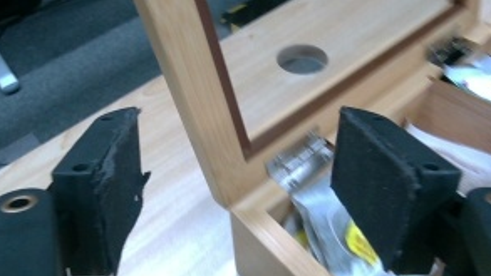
Q1. If this photo were printed across a two-page spread, which page would the lid be on, left or right?
A1. Right

Q2. Judging sizes from this photo as if everything were the same distance away, would you overestimate or underestimate the size of the hinge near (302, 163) relative to the lid?
A2. Overestimate

Q3. Want the lid closer to the image centre? Push it from which side, left or right?
A3. Right

Q4. Suppose scene points in front of the lens get negative z values. Which object's z is the maximum of the two, the lid or the hinge?
A4. The hinge

